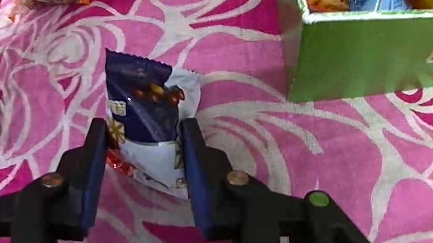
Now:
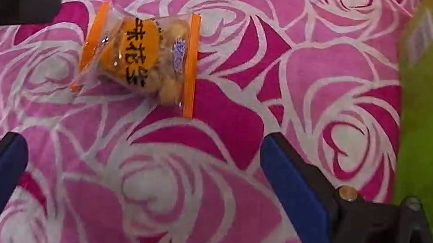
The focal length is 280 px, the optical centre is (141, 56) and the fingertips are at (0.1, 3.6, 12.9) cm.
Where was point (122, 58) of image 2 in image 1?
out of view
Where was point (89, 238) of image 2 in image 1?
[29, 102]
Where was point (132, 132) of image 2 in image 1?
[52, 27]
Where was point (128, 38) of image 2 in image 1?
out of view
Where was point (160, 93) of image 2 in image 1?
out of view
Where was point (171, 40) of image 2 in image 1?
out of view
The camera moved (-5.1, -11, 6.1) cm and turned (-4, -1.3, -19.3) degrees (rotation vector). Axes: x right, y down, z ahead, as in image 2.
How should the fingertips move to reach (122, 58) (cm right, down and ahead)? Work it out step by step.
Same point in image 1: out of view, so can't triangulate
Depth ≈ 16.3 cm
Right of the camera = (x - centre x) · depth / focal length = (122 - 141) · 16.3 / 280 = -1.1 cm
Down from the camera = (y - centre y) · depth / focal length = (58 - 56) · 16.3 / 280 = 0.1 cm
From the fingertips = (right, down, depth) - fingertips = (-1.1, 0.1, 16.3) - (0.1, 3.6, 12.9) = (-1.2, -3.5, 3.4) cm
Would closing now pinch that exact spot? no
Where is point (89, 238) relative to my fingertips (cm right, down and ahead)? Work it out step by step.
Same point in image 1: (29, 102)
Lens distortion: too large to triangulate
Depth ≈ 13.0 cm
Right of the camera ≈ -2.9 cm
Down from the camera ≈ 10.2 cm
From the fingertips = (right, down, depth) - fingertips = (-2.9, 10.2, 13.0) - (0.1, 3.6, 12.9) = (-3.0, 6.6, 0.1) cm
Would closing now pinch that exact spot? no
